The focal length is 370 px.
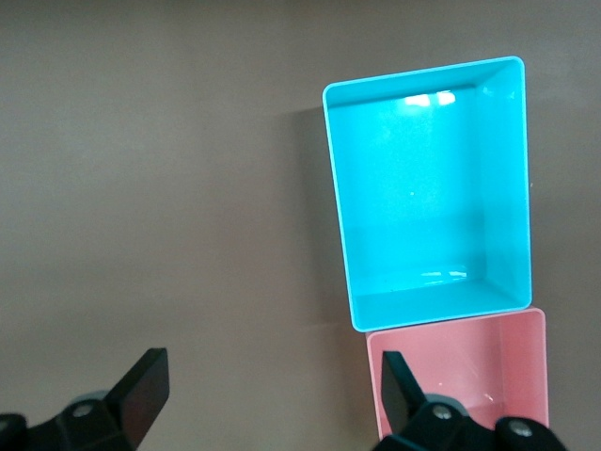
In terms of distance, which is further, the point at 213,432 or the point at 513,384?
the point at 213,432

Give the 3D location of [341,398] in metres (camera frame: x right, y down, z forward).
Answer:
(0.070, 0.292, 0.609)

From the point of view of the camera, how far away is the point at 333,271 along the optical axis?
574mm

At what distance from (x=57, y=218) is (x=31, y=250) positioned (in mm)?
70

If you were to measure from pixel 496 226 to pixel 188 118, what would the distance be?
0.480m

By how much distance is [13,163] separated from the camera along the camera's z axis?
1.808 feet

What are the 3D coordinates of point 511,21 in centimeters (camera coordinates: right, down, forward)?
(30.0, -29.1, 51.2)

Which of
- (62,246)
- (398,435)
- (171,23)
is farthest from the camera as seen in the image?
(62,246)

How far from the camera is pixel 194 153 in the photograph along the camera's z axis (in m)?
0.547

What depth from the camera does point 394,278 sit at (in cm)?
57.6

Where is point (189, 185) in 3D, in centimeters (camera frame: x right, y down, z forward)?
(-16.9, -6.0, 55.4)

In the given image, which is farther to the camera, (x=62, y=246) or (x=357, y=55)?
(x=62, y=246)

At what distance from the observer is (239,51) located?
0.522 metres

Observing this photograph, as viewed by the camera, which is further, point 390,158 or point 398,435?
point 390,158

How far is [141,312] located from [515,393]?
61.4 centimetres

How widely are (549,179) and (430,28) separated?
288mm

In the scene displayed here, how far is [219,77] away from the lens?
1.733 feet

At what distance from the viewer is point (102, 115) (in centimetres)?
53.8

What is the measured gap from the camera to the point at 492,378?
0.599 metres

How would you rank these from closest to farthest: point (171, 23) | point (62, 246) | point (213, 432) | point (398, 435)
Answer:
point (398, 435) → point (171, 23) → point (62, 246) → point (213, 432)

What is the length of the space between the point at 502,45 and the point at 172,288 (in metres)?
0.615

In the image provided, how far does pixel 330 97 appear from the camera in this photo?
1.560ft

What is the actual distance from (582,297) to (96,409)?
70.0 cm
